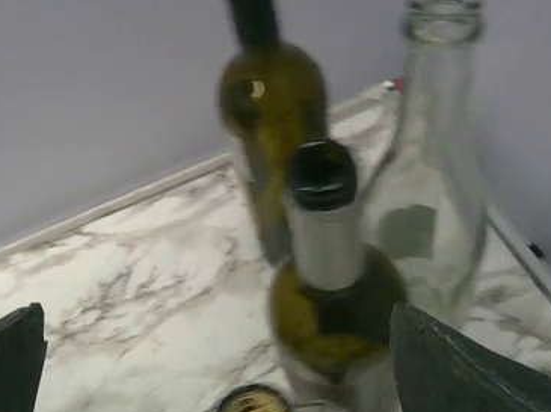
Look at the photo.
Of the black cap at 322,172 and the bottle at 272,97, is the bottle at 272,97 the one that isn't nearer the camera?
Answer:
yes
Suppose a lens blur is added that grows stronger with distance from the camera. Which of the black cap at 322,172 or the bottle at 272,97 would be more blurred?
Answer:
the bottle
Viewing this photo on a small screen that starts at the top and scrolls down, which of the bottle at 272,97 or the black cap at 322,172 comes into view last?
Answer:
the black cap
